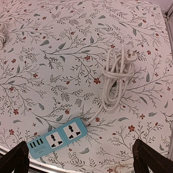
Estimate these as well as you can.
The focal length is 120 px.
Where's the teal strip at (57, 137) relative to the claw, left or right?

left

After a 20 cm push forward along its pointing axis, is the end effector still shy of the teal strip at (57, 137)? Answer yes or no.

No

